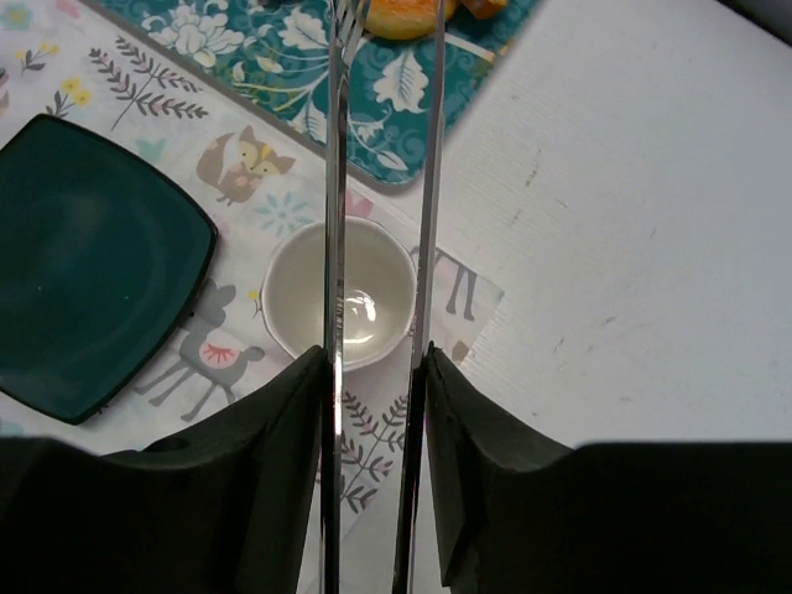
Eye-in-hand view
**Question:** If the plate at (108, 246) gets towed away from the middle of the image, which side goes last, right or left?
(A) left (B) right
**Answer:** B

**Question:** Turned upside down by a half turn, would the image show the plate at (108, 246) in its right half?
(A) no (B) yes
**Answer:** B

